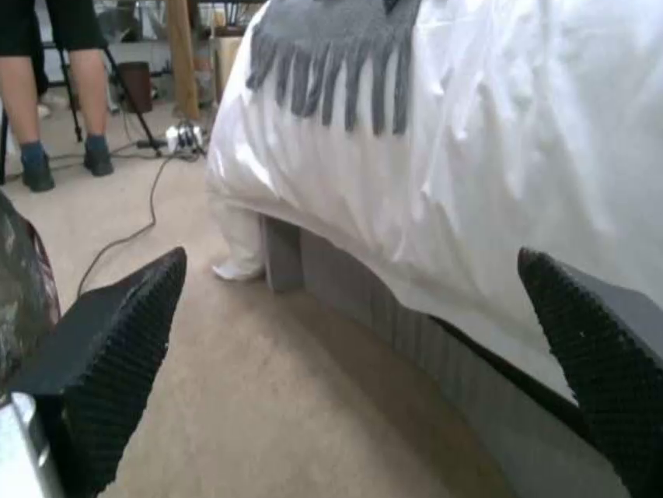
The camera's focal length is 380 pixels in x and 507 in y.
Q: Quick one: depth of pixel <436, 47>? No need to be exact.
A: 42 centimeters
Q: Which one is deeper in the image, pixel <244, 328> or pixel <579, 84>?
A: pixel <244, 328>
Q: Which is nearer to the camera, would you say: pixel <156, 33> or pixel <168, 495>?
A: pixel <168, 495>
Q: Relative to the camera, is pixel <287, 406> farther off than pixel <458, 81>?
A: yes
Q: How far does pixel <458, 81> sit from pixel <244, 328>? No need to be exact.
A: 65 centimeters
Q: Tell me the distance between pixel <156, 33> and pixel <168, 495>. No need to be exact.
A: 308 centimeters
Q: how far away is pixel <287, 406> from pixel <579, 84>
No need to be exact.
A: 58 centimeters
